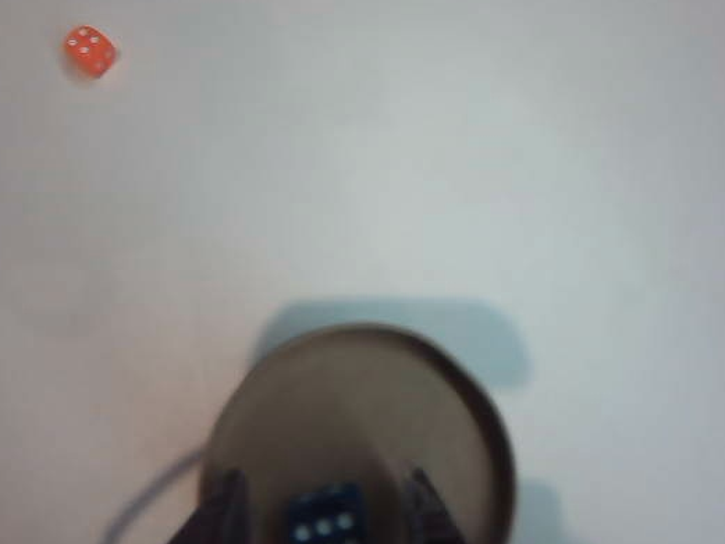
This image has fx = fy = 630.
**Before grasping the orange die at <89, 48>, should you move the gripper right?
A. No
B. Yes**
A. No

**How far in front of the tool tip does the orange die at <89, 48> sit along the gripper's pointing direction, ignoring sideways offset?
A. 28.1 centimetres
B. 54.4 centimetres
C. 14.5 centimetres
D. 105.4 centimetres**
C. 14.5 centimetres

